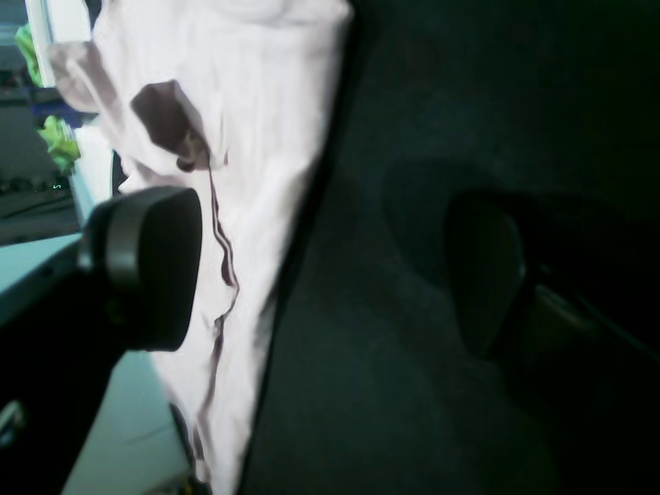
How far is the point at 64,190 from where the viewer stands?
145.9cm

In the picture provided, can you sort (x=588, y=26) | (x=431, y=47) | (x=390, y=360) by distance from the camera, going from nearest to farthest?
(x=588, y=26) → (x=431, y=47) → (x=390, y=360)

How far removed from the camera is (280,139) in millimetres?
178

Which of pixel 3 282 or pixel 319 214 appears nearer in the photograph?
pixel 319 214

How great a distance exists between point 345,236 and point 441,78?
76 mm

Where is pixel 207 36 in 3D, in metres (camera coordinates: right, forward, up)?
(-0.073, 0.221, 0.126)

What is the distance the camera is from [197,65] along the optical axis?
0.782 feet

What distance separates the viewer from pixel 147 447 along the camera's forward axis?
711mm

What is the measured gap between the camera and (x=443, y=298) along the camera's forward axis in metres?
0.130

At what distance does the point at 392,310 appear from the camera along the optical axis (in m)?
0.153

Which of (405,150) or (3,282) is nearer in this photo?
(405,150)

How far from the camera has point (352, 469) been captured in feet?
0.669

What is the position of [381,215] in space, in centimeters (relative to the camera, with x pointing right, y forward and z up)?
(2.0, 14.6, 1.2)

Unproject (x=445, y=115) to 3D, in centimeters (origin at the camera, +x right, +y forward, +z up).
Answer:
(3.5, 11.6, 4.0)

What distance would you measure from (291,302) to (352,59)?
0.135m

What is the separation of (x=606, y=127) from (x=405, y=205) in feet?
0.204

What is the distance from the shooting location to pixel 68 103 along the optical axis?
411mm

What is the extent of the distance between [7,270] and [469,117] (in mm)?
1067

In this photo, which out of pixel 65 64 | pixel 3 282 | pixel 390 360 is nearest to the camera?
pixel 390 360

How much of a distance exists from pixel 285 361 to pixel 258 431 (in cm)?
12.2

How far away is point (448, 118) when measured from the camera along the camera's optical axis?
11.5 cm

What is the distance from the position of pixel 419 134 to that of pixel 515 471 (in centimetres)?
11.2
